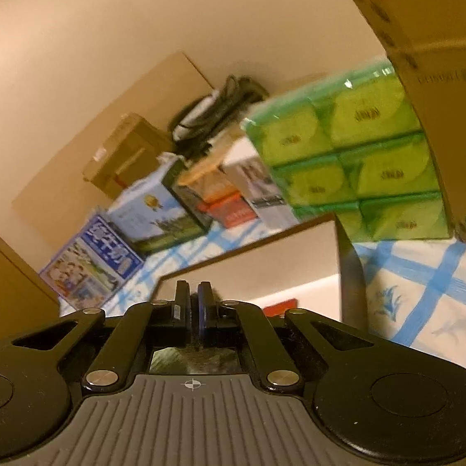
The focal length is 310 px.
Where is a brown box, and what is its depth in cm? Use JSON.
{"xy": [125, 159], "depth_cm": 147.4}
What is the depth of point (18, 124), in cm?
149.7
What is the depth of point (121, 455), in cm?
3.9
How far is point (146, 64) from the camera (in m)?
1.639
